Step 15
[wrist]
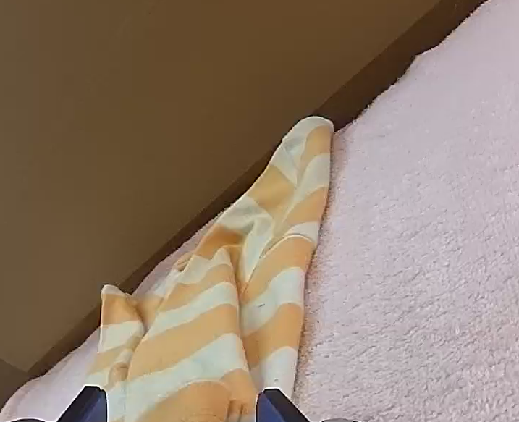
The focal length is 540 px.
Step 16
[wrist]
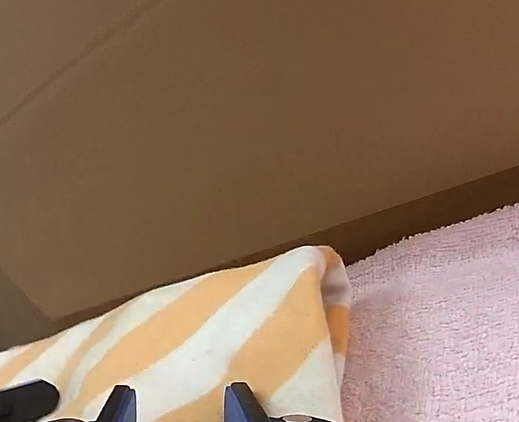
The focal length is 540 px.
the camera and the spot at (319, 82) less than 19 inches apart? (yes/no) yes
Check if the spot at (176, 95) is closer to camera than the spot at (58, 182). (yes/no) yes
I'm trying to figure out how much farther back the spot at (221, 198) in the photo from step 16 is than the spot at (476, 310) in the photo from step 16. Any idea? 4.6 inches
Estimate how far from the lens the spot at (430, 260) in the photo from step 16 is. 9.5 inches
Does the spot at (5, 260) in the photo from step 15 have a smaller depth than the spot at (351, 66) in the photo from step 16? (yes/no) no
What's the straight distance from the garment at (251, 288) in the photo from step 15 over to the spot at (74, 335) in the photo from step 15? 13.7 inches
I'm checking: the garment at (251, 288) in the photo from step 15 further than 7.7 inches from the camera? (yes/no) yes
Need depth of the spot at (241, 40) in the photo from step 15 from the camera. 14.4 inches
